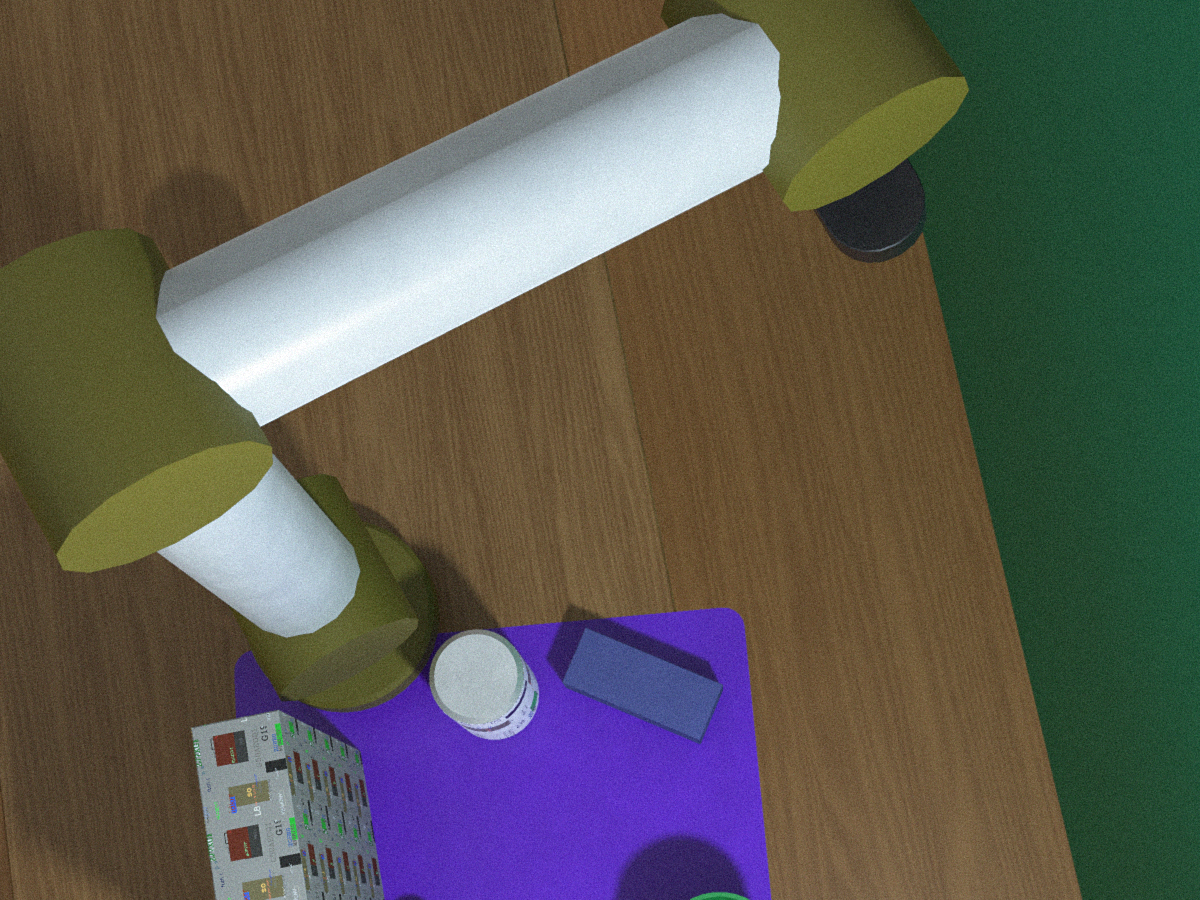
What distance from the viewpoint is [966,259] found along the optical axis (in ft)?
6.868

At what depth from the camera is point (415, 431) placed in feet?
5.253

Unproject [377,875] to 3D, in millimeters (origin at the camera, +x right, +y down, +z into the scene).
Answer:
(-162, 310, 1509)

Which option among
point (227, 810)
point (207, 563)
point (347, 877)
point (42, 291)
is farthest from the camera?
point (347, 877)

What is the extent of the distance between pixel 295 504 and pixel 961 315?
1.170 m

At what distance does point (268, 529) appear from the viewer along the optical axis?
1131mm

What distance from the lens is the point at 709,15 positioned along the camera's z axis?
1.013m

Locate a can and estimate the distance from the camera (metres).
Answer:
[484, 684], 1.429 metres

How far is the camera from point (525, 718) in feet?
4.958

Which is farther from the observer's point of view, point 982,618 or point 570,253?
point 982,618

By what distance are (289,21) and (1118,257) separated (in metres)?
0.692

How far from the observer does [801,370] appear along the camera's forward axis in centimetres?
231.1

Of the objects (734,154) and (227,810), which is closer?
(734,154)

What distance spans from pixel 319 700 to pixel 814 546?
34.14 inches

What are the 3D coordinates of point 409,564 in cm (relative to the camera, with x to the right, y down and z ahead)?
(-14.2, 8.5, 154.1)

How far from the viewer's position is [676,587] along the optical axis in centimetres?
226.4

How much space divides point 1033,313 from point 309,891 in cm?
88.0

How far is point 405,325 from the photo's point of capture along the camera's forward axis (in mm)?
957
